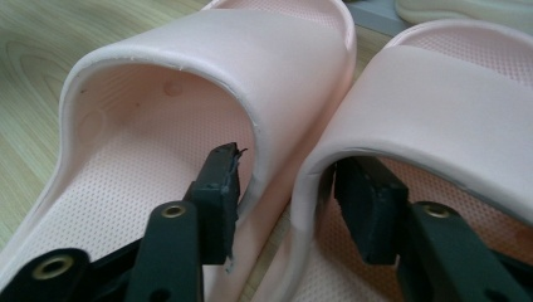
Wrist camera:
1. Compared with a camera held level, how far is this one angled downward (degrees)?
Approximately 61°
